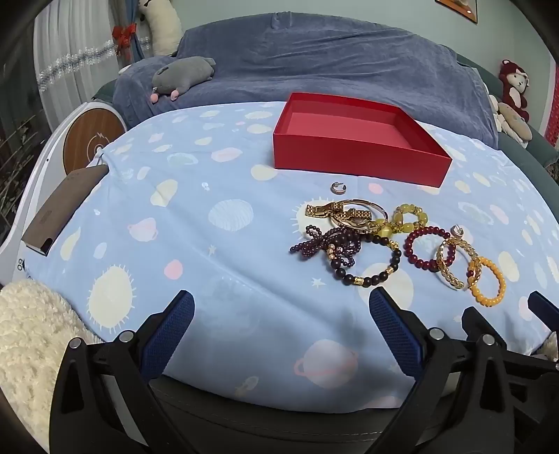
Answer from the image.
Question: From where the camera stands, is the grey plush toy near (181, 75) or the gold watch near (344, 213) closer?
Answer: The gold watch

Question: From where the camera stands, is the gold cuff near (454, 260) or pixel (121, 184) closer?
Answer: The gold cuff near (454, 260)

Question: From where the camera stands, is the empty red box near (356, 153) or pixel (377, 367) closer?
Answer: Pixel (377, 367)

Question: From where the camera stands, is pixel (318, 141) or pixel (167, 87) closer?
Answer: Pixel (318, 141)

